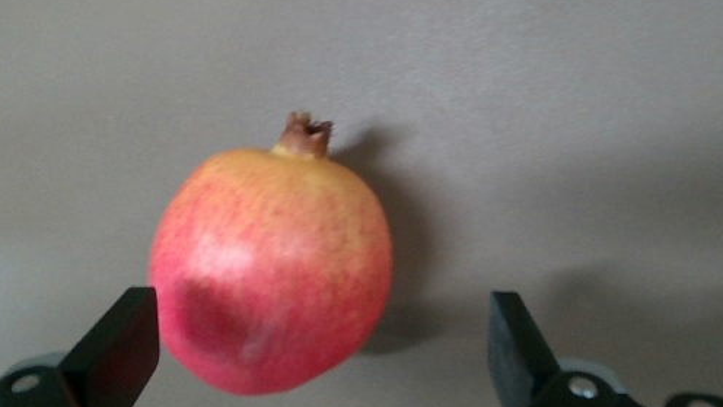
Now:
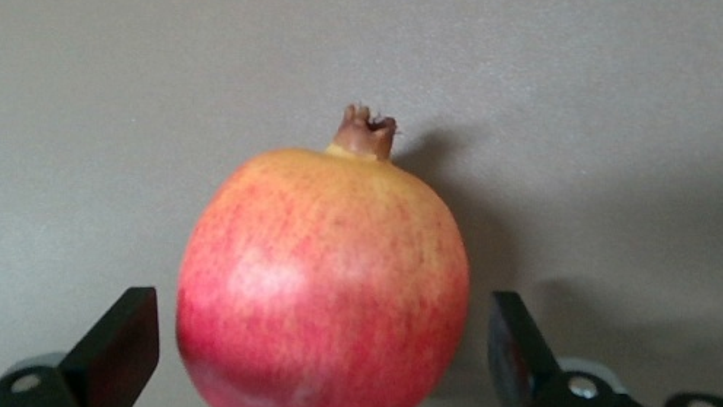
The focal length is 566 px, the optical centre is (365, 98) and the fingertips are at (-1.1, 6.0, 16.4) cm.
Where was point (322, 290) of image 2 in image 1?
[263, 266]
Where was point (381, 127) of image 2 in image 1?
[318, 131]
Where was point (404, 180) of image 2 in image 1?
[335, 175]
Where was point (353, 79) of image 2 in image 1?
[302, 83]
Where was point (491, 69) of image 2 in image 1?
[418, 76]
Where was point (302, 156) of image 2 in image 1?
[251, 157]
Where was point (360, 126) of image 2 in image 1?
[300, 130]
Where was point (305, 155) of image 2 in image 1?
[253, 155]
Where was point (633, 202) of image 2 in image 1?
[532, 190]
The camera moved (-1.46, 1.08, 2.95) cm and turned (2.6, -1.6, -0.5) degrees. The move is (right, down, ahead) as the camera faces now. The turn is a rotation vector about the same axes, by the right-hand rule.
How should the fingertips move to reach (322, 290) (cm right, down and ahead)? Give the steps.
Match in image 1: (263, 266)
Lens distortion: small
With the camera's turn undone = (263, 266) rotated by (-2.6, 1.6, 0.5) degrees = (276, 293)
Parallax in x = 276 - 322 = -46 px
Pixels from centre = 276 - 365 = -89 px
Depth = (focal length × move right - pixels from centre × move ahead) / parallax = (566 × (-1.46) - (-89) × 2.95) / (-46) = (-826.36 - (-262.55)) / (-46) = -563.81 / (-46) = 12.3 cm
Right of the camera = (x - centre x) × depth / focal length = (322 - 365) × 12.3 / 566 = -0.9 cm
Down from the camera = (y - centre y) × depth / focal length = (290 - 98) × 12.3 / 566 = 4.2 cm
From the fingertips = (right, down, depth) - fingertips = (-0.9, 4.2, 12.3) - (-1.1, 6.0, 16.4) = (0.2, -1.8, -4.1) cm
Between the fingers? no
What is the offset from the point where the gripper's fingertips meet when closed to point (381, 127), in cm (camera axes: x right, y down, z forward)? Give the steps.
Match in image 1: (318, 131)
Lens distortion: small
With the camera's turn undone = (318, 131) rotated by (-2.6, 1.6, 0.5) degrees = (333, 156)
Parallax in x = 333 - 381 = -48 px
Pixels from centre = 333 - 365 = -32 px
Depth = (focal length × move right - pixels from centre × move ahead) / parallax = (566 × (-1.46) - (-32) × 2.95) / (-48) = (-826.36 - (-94.4)) / (-48) = -731.96 / (-48) = 15.2 cm
Right of the camera = (x - centre x) × depth / focal length = (381 - 365) × 15.2 / 566 = 0.4 cm
Down from the camera = (y - centre y) × depth / focal length = (127 - 98) × 15.2 / 566 = 0.8 cm
From the fingertips = (right, down, depth) - fingertips = (0.4, 0.8, 15.2) - (-1.1, 6.0, 16.4) = (1.5, -5.2, -1.2) cm
Between the fingers? no
